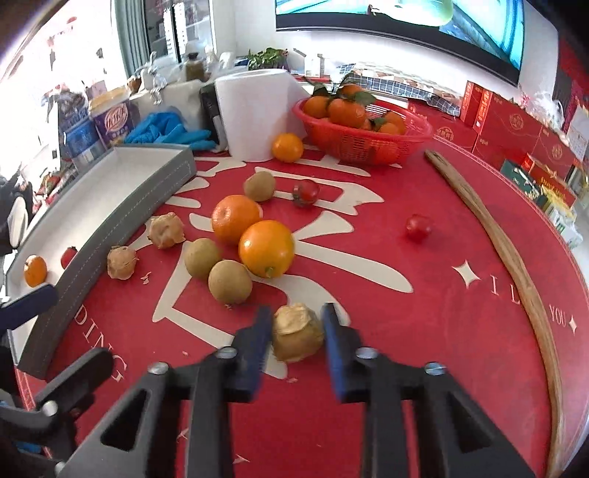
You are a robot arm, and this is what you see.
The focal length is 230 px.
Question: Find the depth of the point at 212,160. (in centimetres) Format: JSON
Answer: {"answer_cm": 24.9}

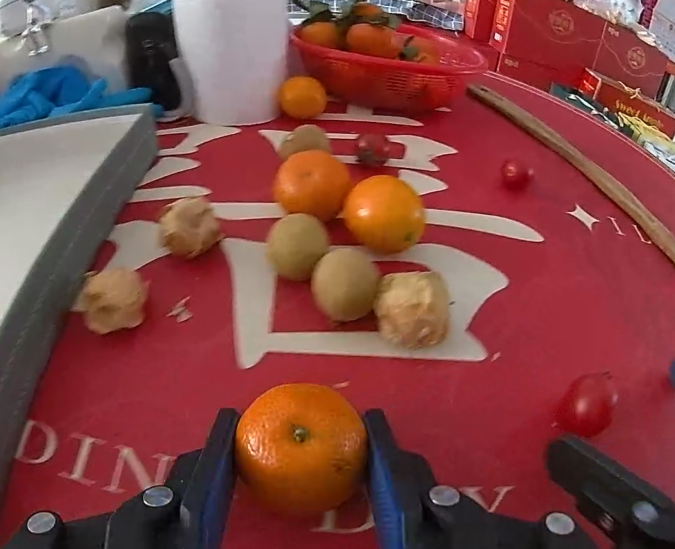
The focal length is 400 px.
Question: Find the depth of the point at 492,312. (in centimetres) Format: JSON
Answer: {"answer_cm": 16.5}

